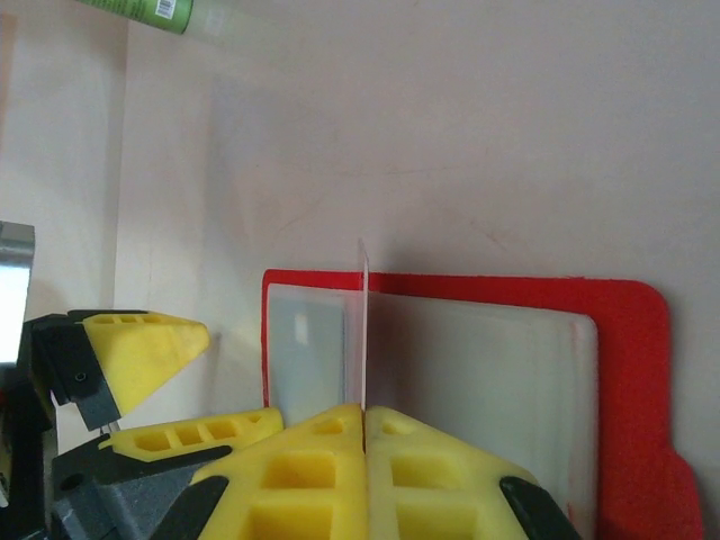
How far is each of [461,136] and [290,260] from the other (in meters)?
0.099

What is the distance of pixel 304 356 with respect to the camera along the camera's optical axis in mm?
170

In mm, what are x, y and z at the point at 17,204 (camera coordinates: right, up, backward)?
(-418, 81, -537)

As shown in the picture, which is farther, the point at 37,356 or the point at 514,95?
the point at 37,356

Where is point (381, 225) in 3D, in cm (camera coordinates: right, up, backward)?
(0.8, 1.4, -14.4)

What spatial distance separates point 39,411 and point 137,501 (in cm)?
7.8

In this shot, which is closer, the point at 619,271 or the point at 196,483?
the point at 196,483

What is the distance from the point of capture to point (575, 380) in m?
0.089

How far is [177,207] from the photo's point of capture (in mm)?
342

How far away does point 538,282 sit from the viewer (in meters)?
0.098

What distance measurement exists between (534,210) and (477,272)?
2.1 centimetres

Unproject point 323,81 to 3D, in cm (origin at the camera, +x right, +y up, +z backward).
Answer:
(-1.4, 7.5, -17.5)

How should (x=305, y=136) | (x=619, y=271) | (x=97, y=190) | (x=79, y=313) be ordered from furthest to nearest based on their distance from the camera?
(x=97, y=190)
(x=79, y=313)
(x=305, y=136)
(x=619, y=271)

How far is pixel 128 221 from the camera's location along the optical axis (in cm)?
50.8

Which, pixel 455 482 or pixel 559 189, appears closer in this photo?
pixel 455 482

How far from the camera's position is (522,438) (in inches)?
3.93

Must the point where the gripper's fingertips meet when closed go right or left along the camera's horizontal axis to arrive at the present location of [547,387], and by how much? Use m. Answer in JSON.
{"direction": "right", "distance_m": 0.040}

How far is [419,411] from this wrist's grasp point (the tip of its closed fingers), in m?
0.036

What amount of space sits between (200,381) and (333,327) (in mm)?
168

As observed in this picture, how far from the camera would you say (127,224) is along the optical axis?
513mm

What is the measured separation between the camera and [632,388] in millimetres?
81

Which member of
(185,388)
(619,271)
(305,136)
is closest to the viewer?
(619,271)

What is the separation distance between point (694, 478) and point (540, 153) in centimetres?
6.9

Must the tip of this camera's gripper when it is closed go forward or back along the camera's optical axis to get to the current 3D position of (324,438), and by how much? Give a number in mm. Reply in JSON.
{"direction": "back", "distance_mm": 18}

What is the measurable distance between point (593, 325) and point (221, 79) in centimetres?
26.1

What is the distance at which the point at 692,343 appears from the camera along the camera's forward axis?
7.5cm

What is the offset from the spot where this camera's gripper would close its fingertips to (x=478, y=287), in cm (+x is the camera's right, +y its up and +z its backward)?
(2.9, 2.9, -1.7)
